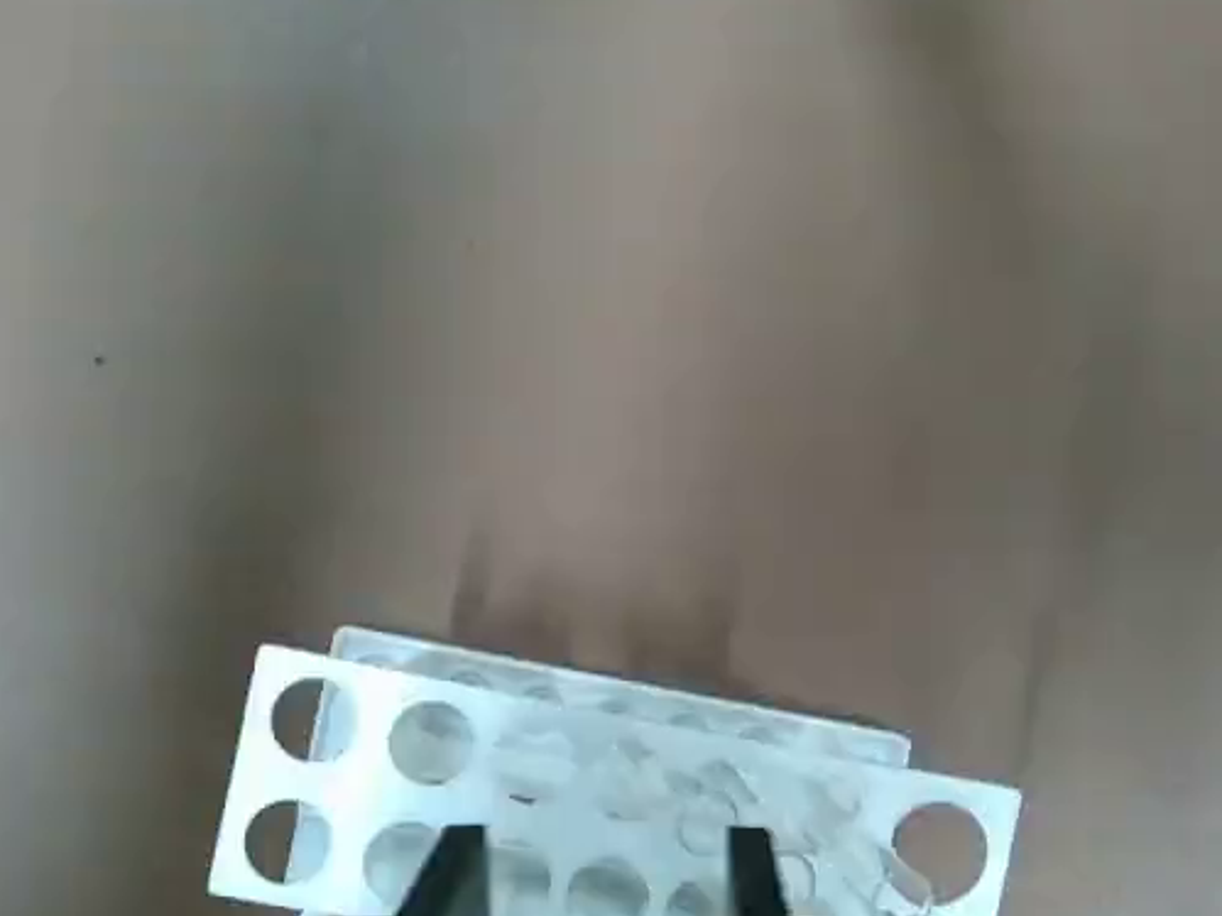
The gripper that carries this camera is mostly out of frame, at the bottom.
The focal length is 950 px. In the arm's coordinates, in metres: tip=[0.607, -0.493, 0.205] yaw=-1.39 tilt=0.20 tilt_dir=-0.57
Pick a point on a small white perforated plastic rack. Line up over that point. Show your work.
Small white perforated plastic rack: at (608, 802)
Where the gripper would land: (584, 754)
Error right in the picture ≈ 0.007 m
Error up in the picture ≈ -0.013 m
Picture right, in the arm's axes = (cos(yaw), sin(yaw)) = (cos(-1.39), sin(-1.39)) = (0.180, -0.984)
Picture up, in the arm's axes = (-sin(yaw), cos(yaw)) = (0.984, 0.180)
Move = error right × picture right + error up × picture up = 0.007 × (0.180, -0.984) + (-0.013) × (0.984, 0.180) = (-0.012, -0.009) m
Target = tip + move = (0.607, -0.493) + (-0.012, -0.009) = (0.595, -0.502) m
Distance to move = √((-0.012)² + (-0.009)²) = 0.015 m
Already lined up (within 0.02 m)? 0.015 < 0.02, so yes
